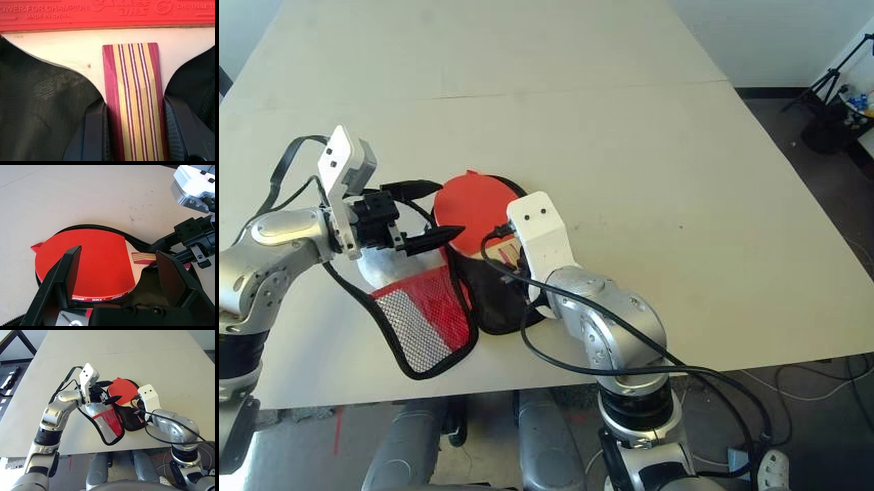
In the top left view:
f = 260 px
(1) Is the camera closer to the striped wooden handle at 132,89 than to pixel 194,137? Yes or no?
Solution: No.
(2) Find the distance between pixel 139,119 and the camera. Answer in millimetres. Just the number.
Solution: 111
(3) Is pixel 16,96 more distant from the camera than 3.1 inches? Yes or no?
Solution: Yes.
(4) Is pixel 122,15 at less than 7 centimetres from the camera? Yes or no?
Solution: No.
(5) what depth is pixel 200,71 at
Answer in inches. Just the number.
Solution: 4.9
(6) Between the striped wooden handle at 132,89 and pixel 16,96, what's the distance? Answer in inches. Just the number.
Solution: 2.6
